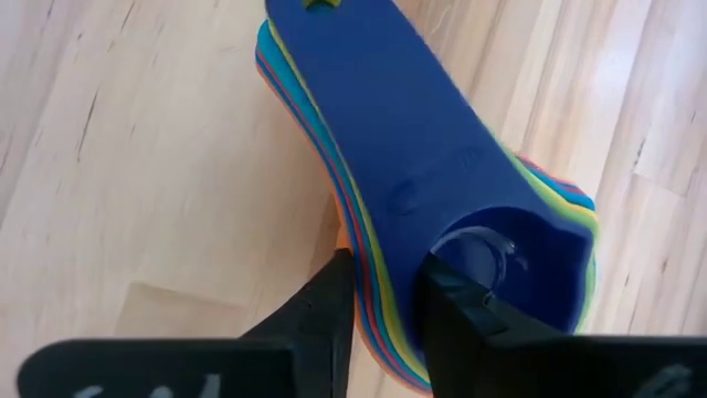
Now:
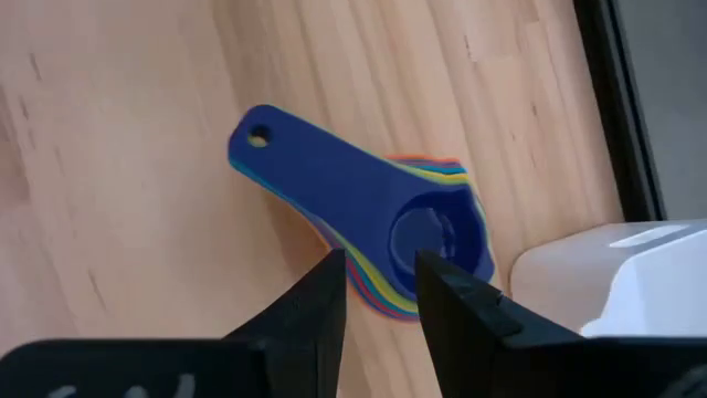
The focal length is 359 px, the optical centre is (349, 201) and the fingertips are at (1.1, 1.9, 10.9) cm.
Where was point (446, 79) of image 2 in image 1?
[600, 170]
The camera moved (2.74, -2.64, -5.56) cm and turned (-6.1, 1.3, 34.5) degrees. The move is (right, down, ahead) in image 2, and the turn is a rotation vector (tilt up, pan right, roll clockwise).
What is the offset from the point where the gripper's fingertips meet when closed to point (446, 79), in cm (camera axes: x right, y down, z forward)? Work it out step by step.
Match in image 1: (600, 170)
Lens distortion: small
Without the rotation = (600, 170) rotated by (6.1, -1.3, -34.5) degrees = (523, -5)
Shift in y = -5 - 79 = -84 px
Pixels from centre = -5 - 201 = -206 px
Depth = (focal length * move down - pixels from centre * move ahead) / shift = (359 * (-2.64) - (-206) * (-5.56)) / (-84) = (-947.76 - 1145.36) / (-84) = -2093.12 / (-84) = 24.9 cm
Right of the camera = (x - centre x) * depth / focal length = (446 - 349) * 24.9 / 359 = 6.7 cm
Down from the camera = (y - centre y) * depth / focal length = (79 - 201) * 24.9 / 359 = -8.5 cm
Offset = (right, down, depth) - fingertips = (6.7, -8.5, 24.9) - (1.1, 1.9, 10.9) = (5.6, -10.4, 14.0) cm
Between the fingers? no
